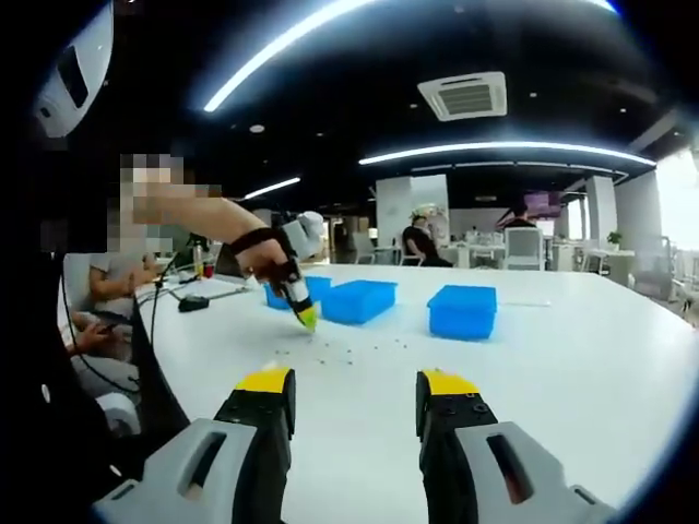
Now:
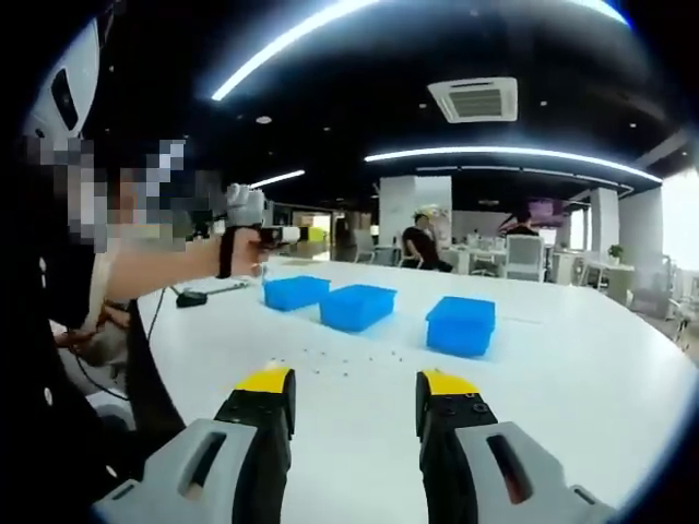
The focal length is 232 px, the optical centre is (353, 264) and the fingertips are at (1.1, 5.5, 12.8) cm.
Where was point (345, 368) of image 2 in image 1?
[349, 357]
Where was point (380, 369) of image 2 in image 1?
[384, 357]
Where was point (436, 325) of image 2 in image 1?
[438, 312]
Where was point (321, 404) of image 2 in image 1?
[326, 392]
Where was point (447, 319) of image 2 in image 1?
[449, 306]
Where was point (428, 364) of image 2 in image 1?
[431, 356]
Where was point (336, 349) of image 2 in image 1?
[340, 341]
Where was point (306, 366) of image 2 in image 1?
[310, 357]
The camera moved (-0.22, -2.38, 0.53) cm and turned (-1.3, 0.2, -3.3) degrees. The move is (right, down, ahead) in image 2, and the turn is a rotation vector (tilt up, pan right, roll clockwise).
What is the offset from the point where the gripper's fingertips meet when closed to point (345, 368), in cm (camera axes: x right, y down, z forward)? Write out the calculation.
Match in image 1: (349, 357)
Lens distortion: too large to triangulate
Estimated depth ≈ 30.9 cm
Right of the camera ≈ -1.2 cm
Down from the camera ≈ 14.9 cm
Offset = (right, down, depth) − fingertips = (-1.2, 14.9, 30.9) − (1.1, 5.5, 12.8) = (-2.3, 9.4, 18.1) cm
Is that point where the fingertips would close? no
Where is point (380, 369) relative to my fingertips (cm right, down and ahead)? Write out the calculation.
Match in image 1: (384, 357)
Lens distortion: too large to triangulate
Estimated depth ≈ 30.8 cm
Right of the camera ≈ 3.8 cm
Down from the camera ≈ 15.1 cm
Offset = (right, down, depth) − fingertips = (3.8, 15.1, 30.8) − (1.1, 5.5, 12.8) = (2.7, 9.6, 18.0) cm
Is that point where the fingertips would close? no
